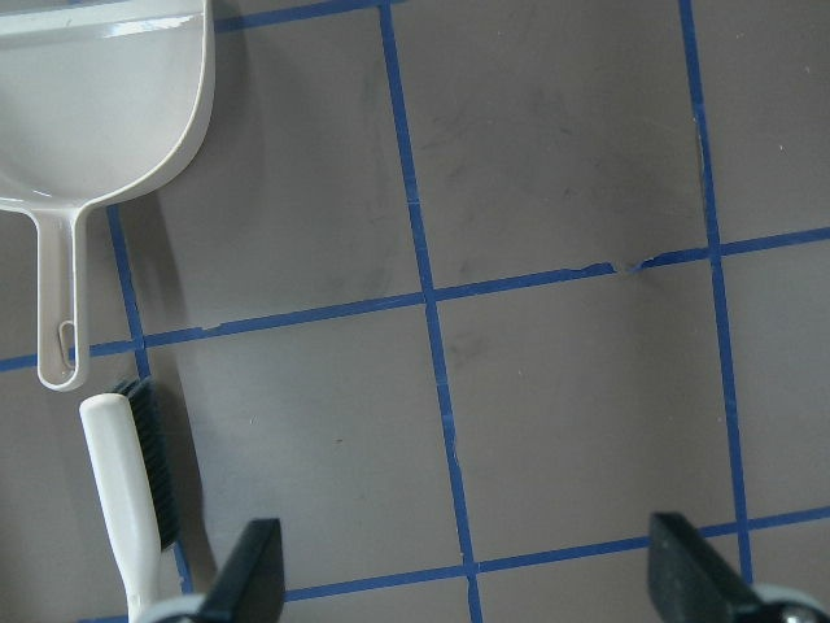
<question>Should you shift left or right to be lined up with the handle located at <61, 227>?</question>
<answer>Left</answer>
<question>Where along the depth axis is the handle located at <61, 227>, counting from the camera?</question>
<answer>Approximately 43.9 cm</answer>
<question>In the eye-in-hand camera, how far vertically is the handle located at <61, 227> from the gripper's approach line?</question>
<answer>Up by 9.3 cm</answer>
